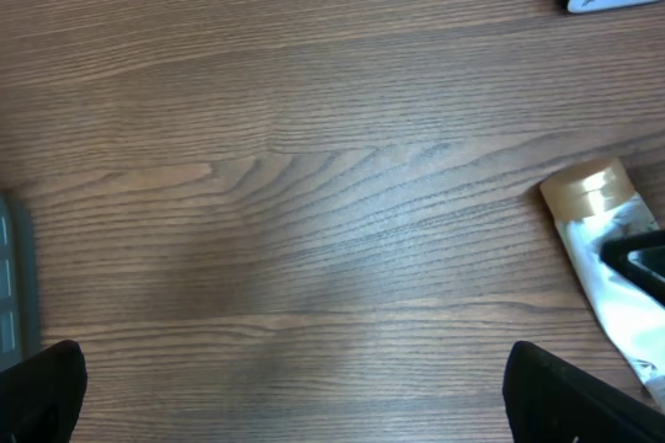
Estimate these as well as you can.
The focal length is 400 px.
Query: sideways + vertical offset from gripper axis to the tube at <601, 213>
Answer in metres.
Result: Shift 0.216 metres to the right and 0.041 metres down.
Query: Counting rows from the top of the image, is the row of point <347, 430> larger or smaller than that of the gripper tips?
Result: The row number is larger for point <347, 430>.
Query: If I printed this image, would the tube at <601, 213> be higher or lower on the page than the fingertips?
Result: The tube at <601, 213> is higher in the image.
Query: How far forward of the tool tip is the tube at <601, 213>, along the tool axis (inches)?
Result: Estimated 7.0 inches.
